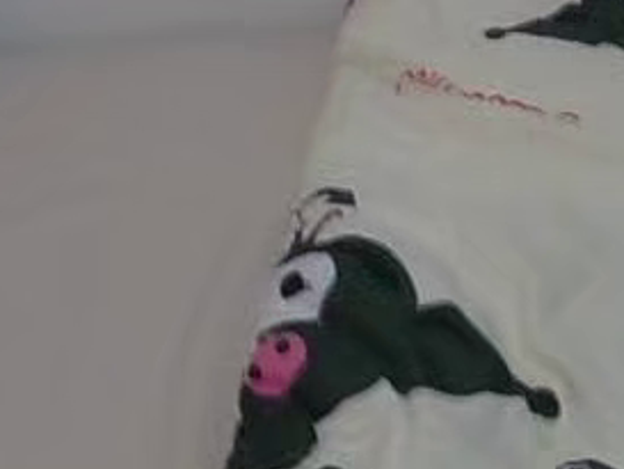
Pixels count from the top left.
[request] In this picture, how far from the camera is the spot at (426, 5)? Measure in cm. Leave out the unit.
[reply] 80.9
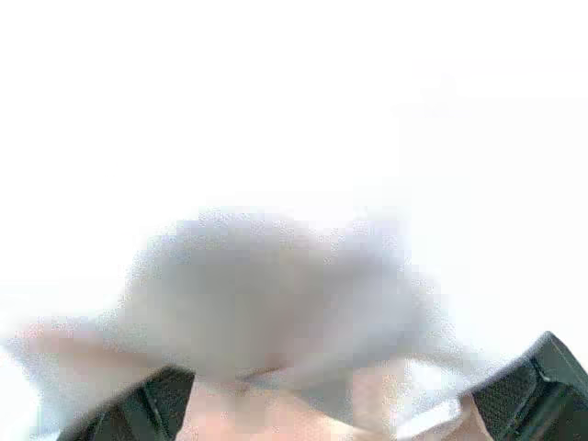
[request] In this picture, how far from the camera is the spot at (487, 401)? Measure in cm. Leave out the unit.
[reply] 7.4
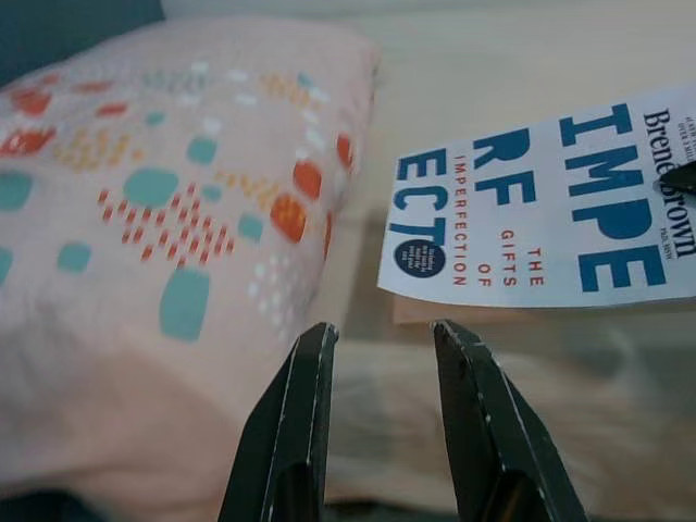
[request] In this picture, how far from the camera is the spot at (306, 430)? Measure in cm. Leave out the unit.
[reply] 7.2
